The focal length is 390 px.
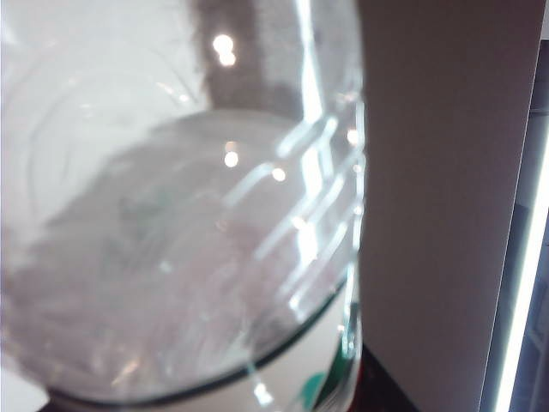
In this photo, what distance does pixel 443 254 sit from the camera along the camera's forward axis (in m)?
0.398

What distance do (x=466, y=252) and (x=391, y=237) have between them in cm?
7.4

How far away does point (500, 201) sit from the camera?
378 millimetres

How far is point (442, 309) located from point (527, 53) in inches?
10.17

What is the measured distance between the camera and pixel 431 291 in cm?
41.0

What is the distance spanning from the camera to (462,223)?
15.23 inches

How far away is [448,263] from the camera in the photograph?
0.399m

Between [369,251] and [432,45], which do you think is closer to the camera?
[432,45]

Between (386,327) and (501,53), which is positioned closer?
(501,53)

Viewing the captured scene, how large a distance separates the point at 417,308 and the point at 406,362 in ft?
0.219

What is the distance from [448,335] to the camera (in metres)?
0.420

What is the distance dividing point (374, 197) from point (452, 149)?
0.282ft

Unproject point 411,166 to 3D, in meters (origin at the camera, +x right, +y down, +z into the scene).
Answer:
(0.131, -0.038, 0.388)

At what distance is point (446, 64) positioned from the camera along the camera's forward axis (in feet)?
1.198

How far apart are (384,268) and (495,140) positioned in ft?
0.534

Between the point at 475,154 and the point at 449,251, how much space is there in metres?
0.099

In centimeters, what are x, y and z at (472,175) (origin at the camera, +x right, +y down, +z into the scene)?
(18.5, -2.8, 37.7)

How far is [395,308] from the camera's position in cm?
42.0

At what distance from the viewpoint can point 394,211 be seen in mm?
399

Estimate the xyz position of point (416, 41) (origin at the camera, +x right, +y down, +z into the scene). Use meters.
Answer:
(0.129, -0.153, 0.368)

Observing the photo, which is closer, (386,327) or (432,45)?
(432,45)
